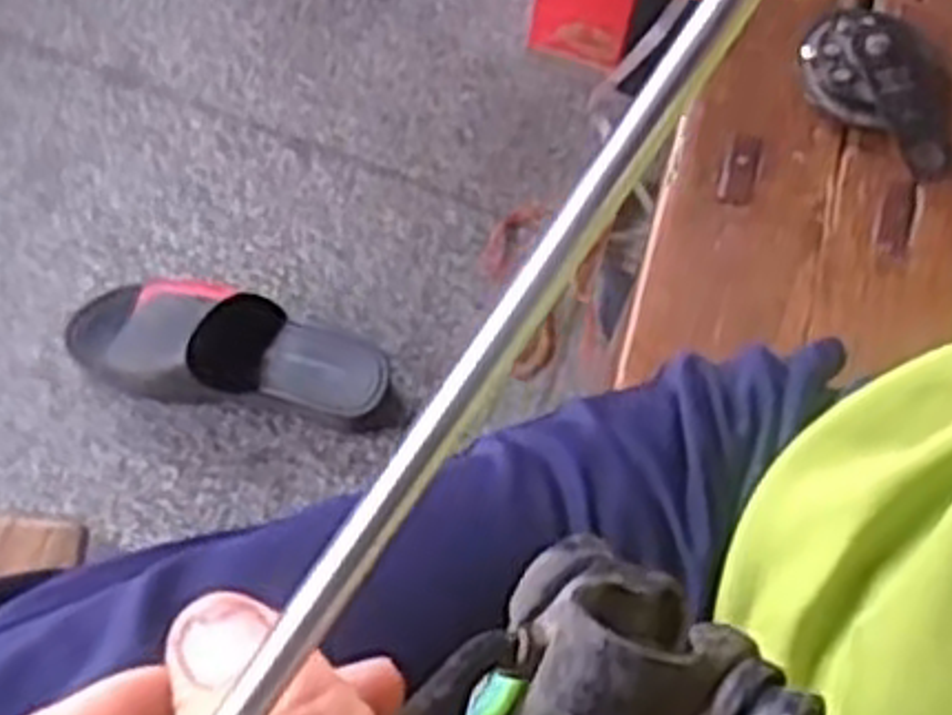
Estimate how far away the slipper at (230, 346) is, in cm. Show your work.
Edge pixels: (65, 328), (392, 374)
Real span across the line of sight ≈ 23.7 cm
Apparent span = sqrt((392 - 65)^2 + (374 - 328)^2) = 330 px
Focal length ≈ 1400 px
Depth = focal length * real span / apparent span = 1400 * 23.7 / 330 = 100.5 cm
